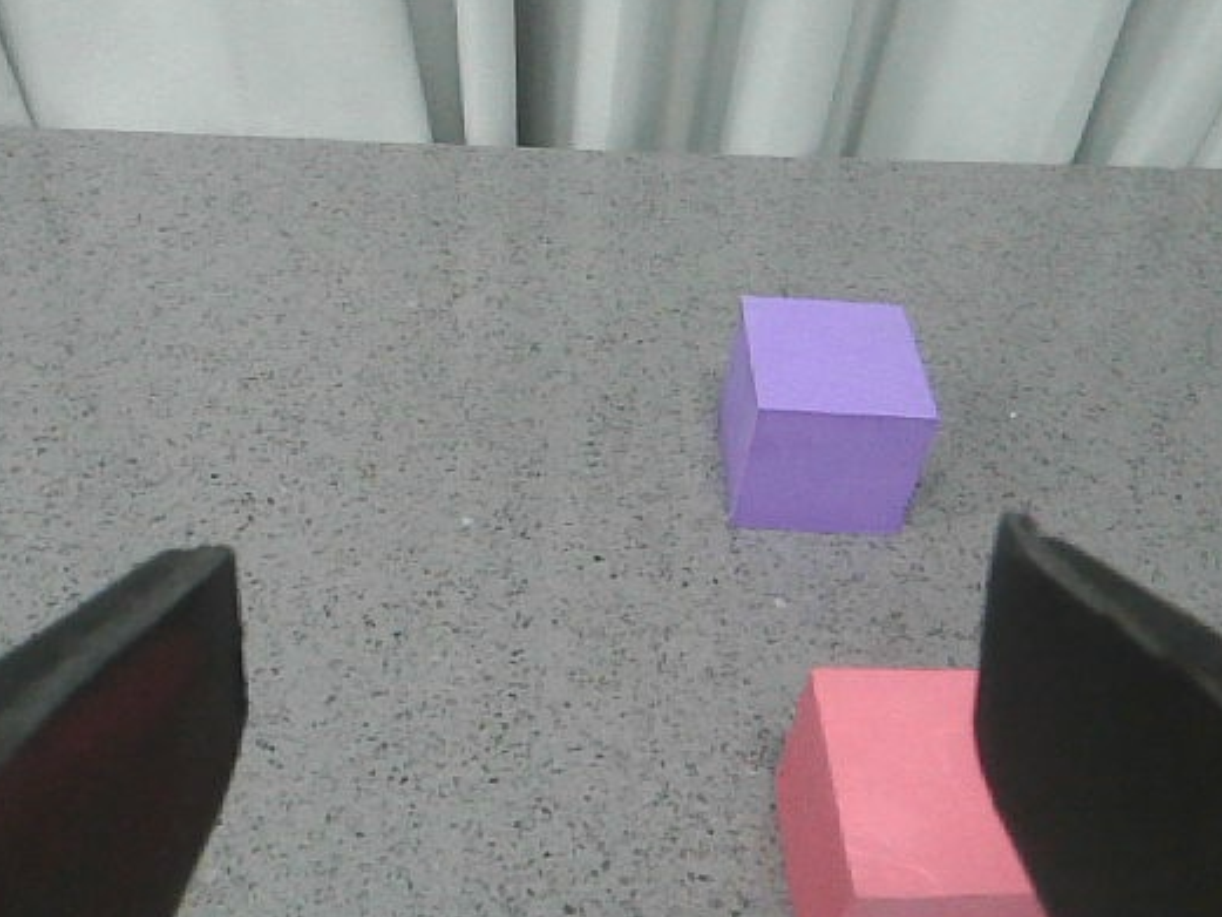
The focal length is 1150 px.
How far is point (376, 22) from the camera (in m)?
0.563
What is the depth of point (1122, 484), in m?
0.448
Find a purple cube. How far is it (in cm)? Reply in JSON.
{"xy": [826, 406], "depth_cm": 38.0}
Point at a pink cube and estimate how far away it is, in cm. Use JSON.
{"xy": [904, 871], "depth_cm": 26.4}
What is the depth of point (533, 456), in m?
0.435
